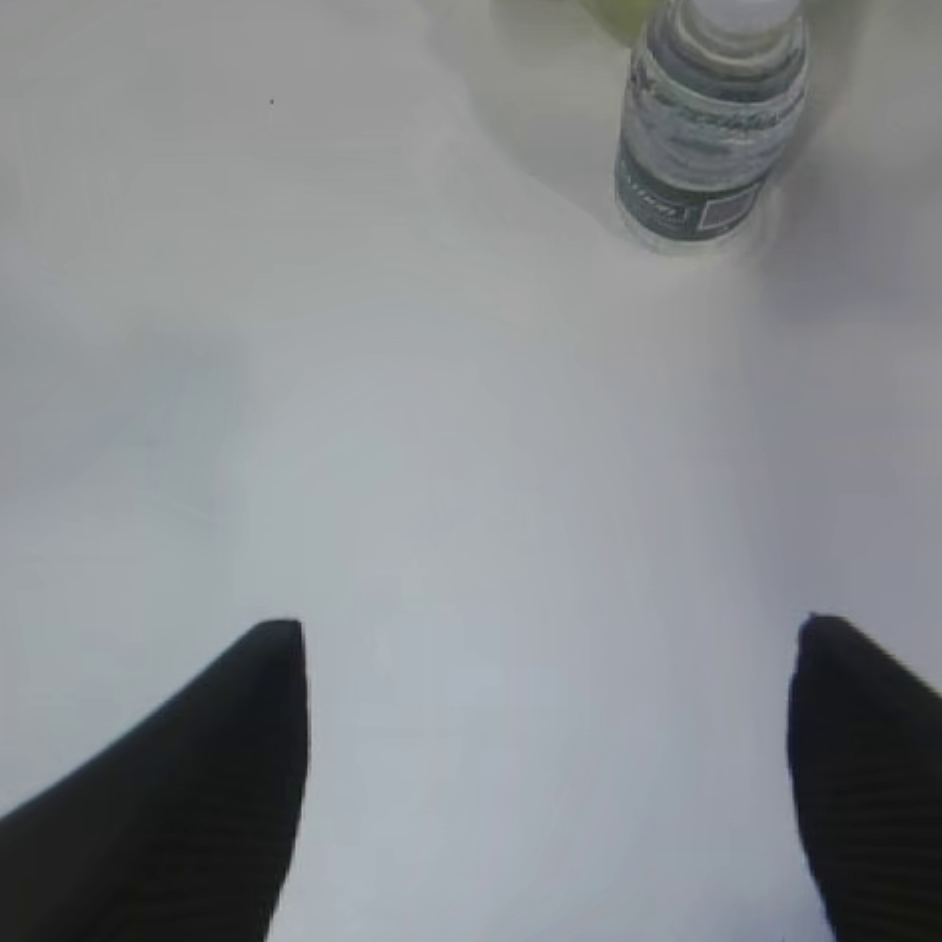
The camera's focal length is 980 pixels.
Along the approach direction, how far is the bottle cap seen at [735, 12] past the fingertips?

That'd be 19 cm.

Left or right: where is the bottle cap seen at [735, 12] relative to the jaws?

Confirmed: right.

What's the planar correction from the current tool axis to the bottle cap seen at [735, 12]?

Go 5 cm right and 8 cm up.

